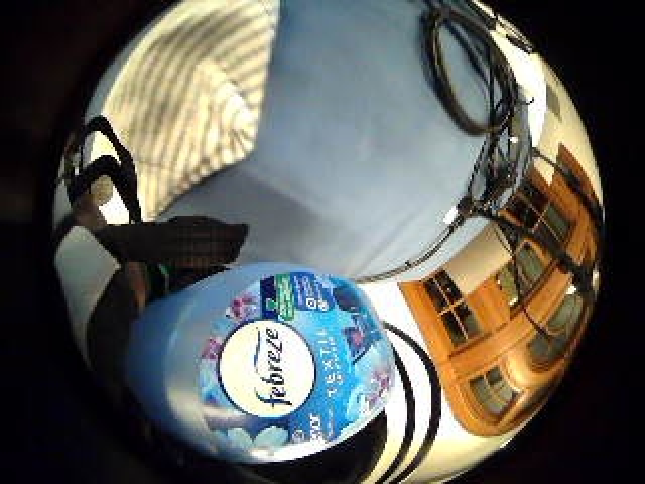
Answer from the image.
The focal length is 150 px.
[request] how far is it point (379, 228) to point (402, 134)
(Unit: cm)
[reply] 11.2 cm
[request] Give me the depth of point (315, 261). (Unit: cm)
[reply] Roughly 21.1 cm from the viewpoint.
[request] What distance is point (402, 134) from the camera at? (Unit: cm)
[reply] Its depth is about 10.9 cm.
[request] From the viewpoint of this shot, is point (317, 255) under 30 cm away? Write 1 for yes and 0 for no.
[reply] 1
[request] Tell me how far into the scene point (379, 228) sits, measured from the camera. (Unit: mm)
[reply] 186 mm from the camera.
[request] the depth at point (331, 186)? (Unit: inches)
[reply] 5.5 in from the camera.
